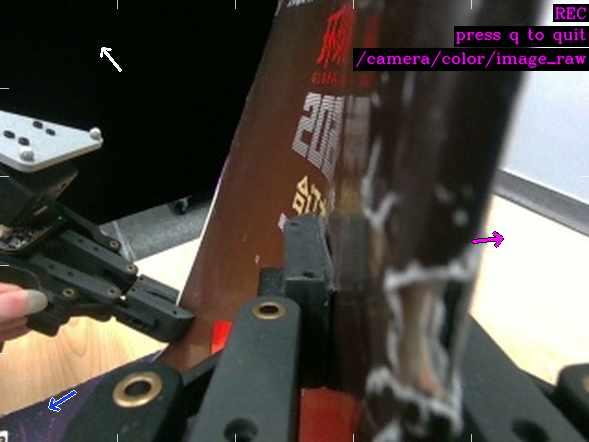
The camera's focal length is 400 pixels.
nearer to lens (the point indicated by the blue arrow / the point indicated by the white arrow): point indicated by the blue arrow
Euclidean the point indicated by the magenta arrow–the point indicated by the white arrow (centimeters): 113
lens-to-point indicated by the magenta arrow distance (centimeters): 42
